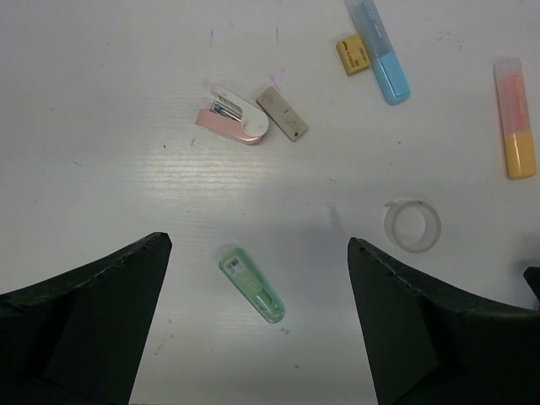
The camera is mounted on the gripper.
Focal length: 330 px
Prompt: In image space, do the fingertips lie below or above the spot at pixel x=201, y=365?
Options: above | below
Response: above

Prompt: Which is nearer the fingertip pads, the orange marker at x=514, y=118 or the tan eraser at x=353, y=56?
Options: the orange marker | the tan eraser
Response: the tan eraser

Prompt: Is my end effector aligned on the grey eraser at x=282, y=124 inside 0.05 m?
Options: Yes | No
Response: No

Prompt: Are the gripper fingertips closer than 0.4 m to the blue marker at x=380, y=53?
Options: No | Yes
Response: Yes

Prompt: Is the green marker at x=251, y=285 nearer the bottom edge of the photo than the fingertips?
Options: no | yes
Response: yes

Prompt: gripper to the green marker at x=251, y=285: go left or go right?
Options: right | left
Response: left

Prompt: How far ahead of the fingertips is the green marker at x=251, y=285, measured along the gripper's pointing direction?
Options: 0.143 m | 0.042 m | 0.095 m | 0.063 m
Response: 0.063 m

